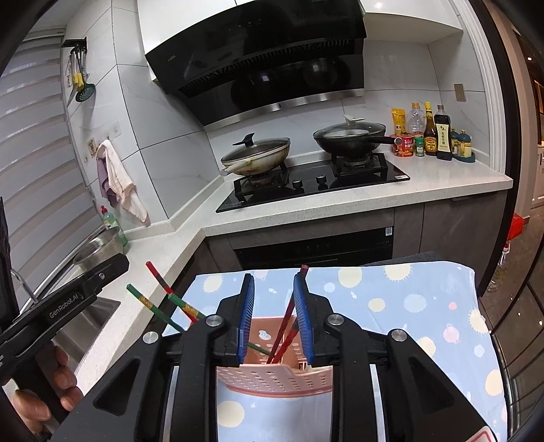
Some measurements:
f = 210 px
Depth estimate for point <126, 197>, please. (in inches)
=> 27.2
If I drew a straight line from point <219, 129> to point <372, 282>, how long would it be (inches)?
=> 44.0
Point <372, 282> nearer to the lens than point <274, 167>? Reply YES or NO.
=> YES.
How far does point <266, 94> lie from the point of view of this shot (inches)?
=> 34.9
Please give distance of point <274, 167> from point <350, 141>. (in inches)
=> 13.3
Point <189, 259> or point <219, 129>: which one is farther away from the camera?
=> point <219, 129>
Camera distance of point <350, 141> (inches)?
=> 27.6
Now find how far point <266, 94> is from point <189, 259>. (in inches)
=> 32.8
